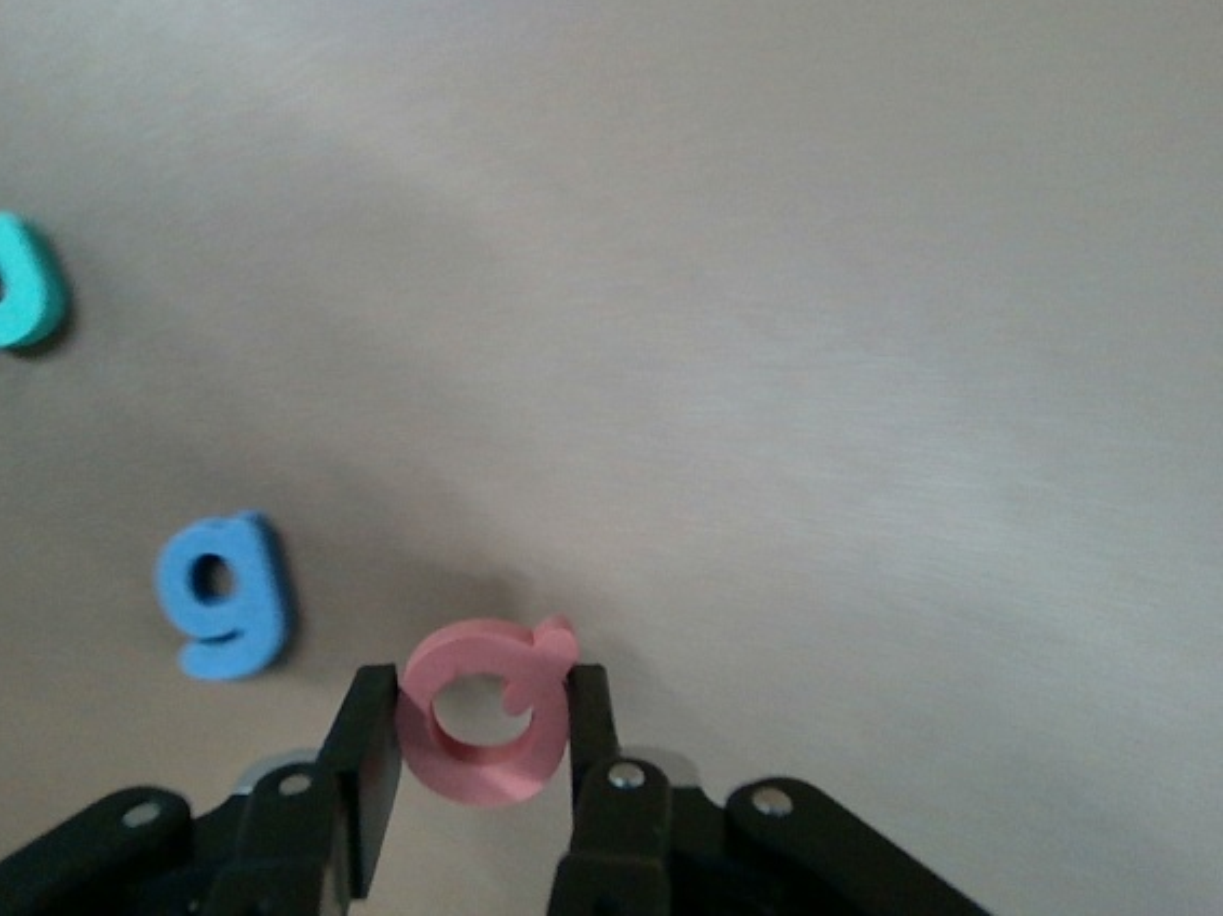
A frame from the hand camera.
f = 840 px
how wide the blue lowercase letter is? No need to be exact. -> I'd say 26 mm.
